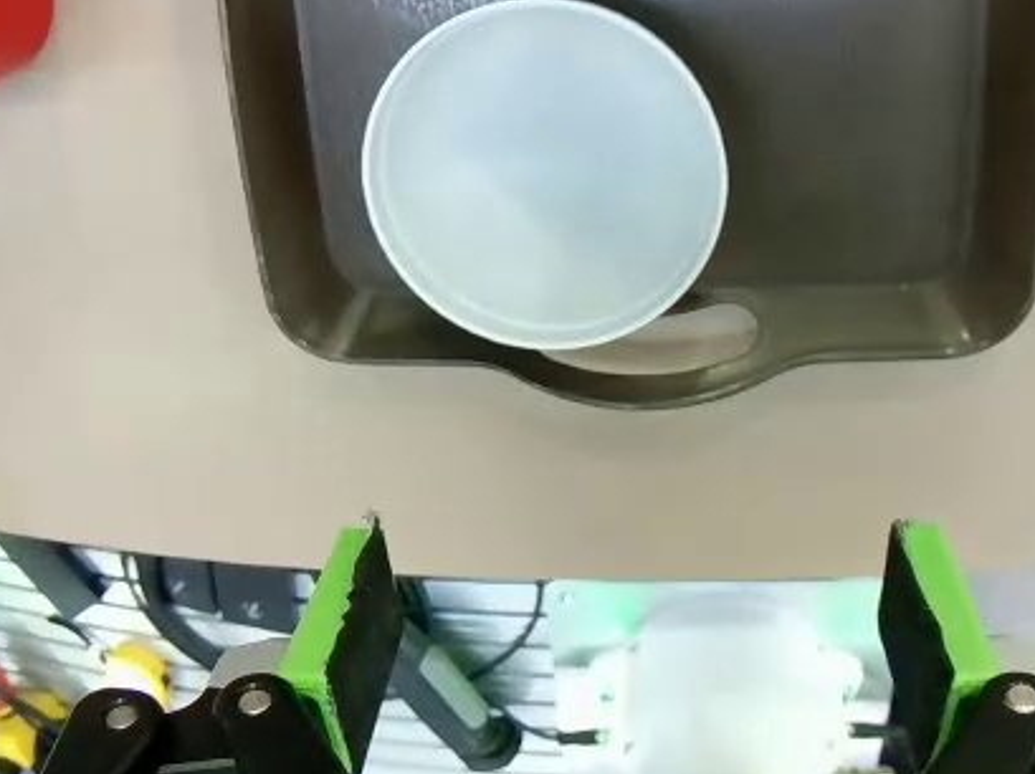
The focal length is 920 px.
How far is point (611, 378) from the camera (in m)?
0.330
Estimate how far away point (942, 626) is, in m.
0.105
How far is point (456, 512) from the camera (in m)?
0.397
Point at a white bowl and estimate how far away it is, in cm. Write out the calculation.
Location: (545, 160)
Opposite edges: (465, 15), (625, 334)
Apparent size = sqrt((625 - 465)^2 + (334 - 15)^2) = 357 px
Real size ≈ 11.3 cm
Distance from the camera = focal length * real size / apparent size = 920 * 11.3 / 357 = 29.1 cm
